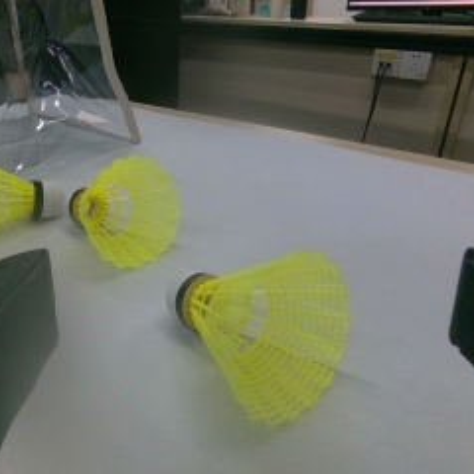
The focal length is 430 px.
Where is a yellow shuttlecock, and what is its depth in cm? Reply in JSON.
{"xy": [265, 313], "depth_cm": 21.3}
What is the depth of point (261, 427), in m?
0.160
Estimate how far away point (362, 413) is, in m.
0.166
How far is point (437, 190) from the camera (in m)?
0.356
